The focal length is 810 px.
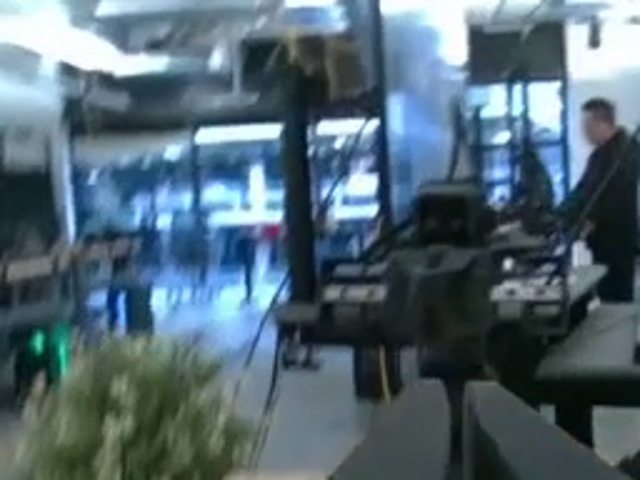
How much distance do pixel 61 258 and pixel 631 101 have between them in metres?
3.311

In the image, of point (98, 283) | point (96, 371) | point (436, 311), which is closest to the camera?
point (436, 311)

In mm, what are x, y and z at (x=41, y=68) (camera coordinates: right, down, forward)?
(-1558, -958, 4749)

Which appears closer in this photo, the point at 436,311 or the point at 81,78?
the point at 436,311

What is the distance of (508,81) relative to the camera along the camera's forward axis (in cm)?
438.4

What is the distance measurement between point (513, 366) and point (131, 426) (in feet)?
2.159

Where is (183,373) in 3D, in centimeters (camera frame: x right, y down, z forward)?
(-10.1, 10.1, 61.1)

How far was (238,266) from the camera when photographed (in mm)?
4707

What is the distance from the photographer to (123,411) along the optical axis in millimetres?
568

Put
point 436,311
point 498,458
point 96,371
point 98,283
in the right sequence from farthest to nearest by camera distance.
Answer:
point 98,283, point 96,371, point 436,311, point 498,458

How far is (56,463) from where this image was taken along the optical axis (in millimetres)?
570

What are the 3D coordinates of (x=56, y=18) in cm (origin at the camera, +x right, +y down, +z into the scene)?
(-148.0, -124.6, 477.6)

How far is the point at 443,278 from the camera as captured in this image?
542mm

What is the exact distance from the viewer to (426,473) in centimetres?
7.6

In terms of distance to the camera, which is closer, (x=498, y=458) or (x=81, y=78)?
(x=498, y=458)

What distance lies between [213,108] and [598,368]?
4002 millimetres

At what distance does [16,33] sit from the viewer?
468.5 cm

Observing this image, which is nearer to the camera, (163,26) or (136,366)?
(136,366)

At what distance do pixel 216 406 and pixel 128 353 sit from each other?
74mm

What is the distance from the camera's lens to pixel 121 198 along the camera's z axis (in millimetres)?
4795

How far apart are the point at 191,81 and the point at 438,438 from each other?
4.887 meters

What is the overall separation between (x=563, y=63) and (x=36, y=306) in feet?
10.357

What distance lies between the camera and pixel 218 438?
59.7cm
